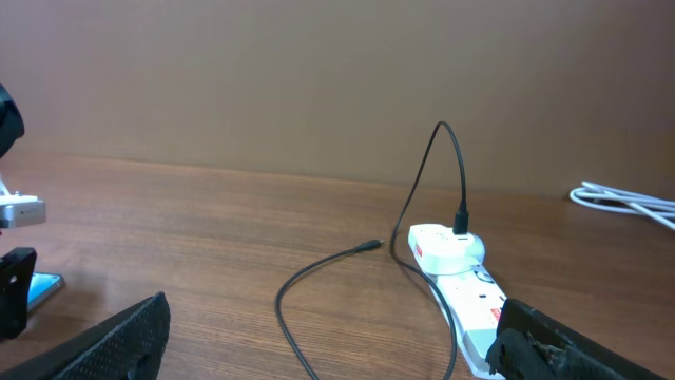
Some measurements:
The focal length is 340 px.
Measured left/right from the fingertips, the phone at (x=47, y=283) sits 29.9 centimetres left.
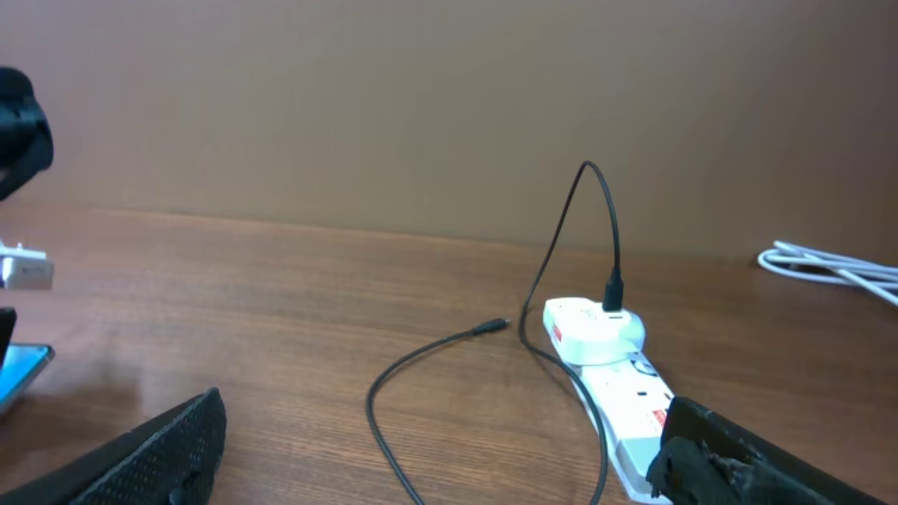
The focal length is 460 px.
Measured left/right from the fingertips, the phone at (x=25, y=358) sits 31.0 centimetres left.
